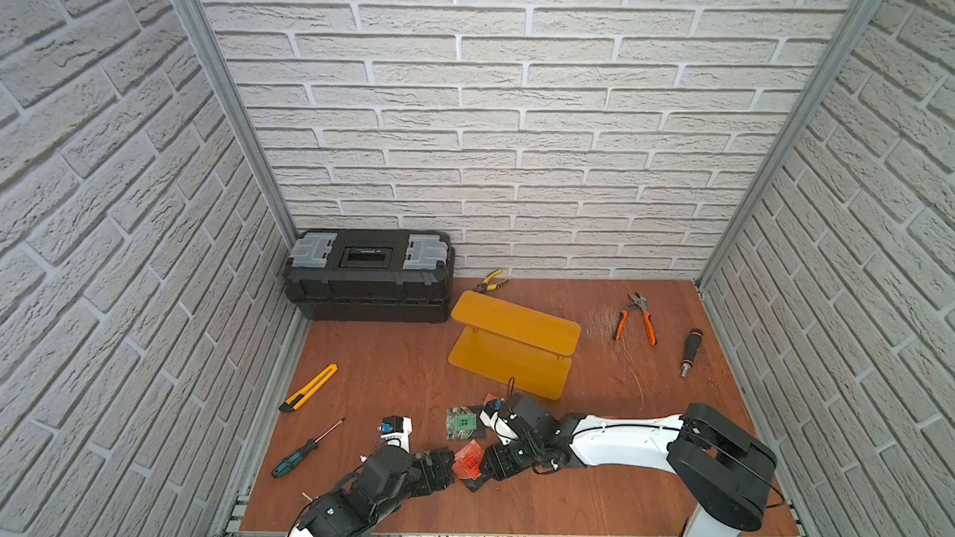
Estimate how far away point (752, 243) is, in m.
1.06
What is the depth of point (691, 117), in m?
0.90
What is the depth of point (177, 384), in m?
0.73
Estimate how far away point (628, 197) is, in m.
1.06
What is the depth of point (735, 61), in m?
0.81
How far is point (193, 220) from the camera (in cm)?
75.9
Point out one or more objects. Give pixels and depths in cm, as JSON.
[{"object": "yellow two-tier wooden shelf", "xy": [503, 341], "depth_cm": 94.2}, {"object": "yellow handled pliers", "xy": [484, 286], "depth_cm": 121.1}, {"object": "orange handled pliers", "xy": [637, 301], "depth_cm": 116.7}, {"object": "yellow utility knife", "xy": [293, 402], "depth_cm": 96.1}, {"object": "black orange screwdriver handle", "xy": [694, 341], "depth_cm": 107.8}, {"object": "green handled screwdriver", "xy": [288, 463], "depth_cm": 85.8}]
